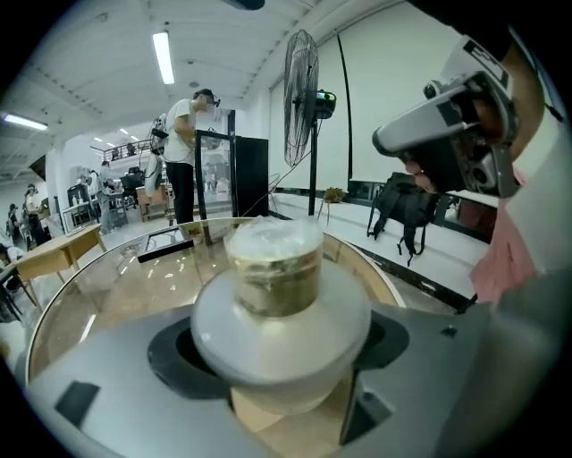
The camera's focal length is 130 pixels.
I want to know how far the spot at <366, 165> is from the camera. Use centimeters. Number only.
108.5

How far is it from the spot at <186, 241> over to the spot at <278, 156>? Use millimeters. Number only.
2513

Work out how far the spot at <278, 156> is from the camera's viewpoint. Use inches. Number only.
92.3

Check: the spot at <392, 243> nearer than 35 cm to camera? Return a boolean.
false

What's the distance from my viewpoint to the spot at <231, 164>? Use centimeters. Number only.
120.8

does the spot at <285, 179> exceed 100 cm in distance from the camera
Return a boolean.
true

